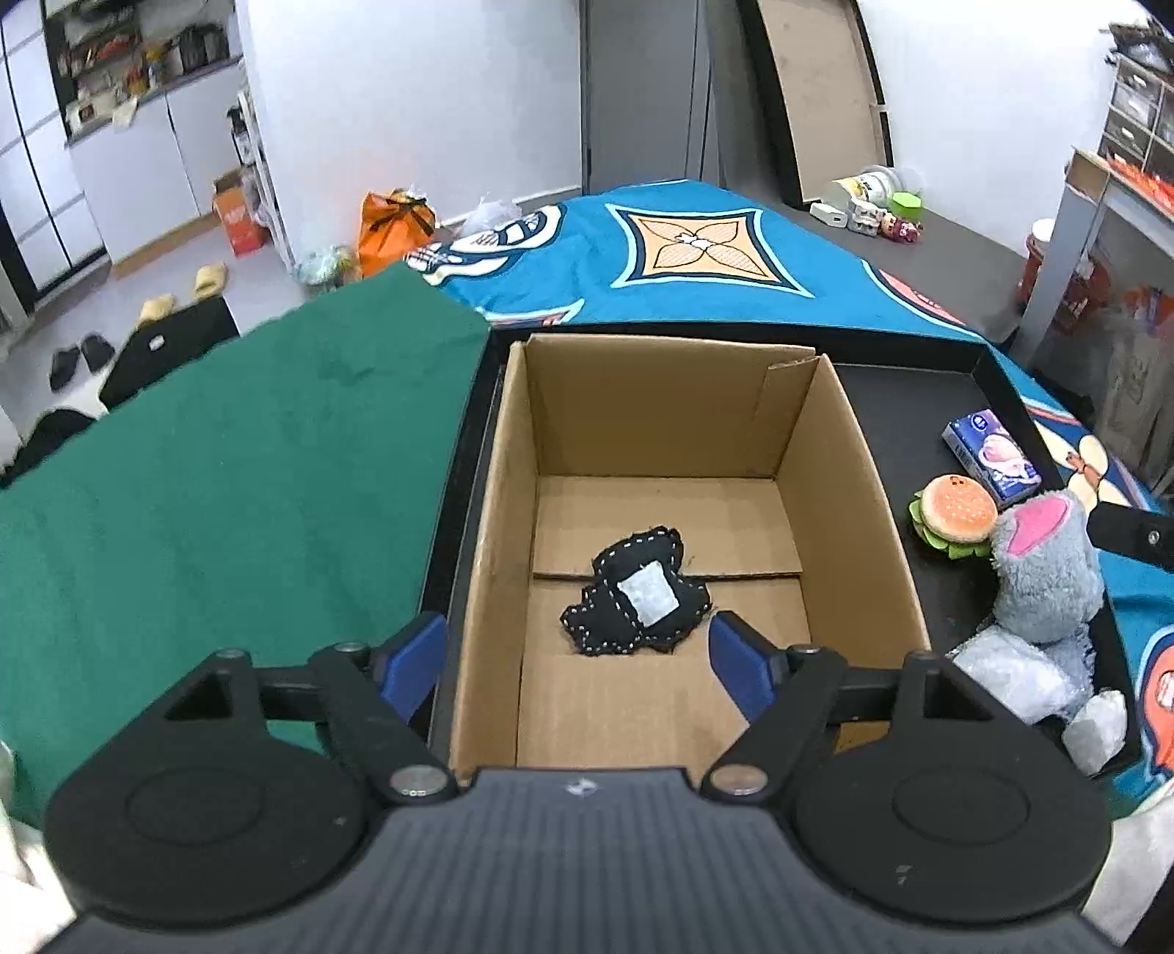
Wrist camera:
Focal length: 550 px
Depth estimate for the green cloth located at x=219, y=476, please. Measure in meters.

0.335 meters

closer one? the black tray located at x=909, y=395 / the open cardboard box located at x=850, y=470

the open cardboard box

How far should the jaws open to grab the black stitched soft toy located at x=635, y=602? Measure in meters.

0.058 meters

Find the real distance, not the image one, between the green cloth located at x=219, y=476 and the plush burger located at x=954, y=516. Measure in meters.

0.479 meters

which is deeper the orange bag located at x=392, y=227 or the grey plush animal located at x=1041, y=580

the orange bag

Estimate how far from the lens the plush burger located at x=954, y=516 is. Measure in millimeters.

255 millimeters

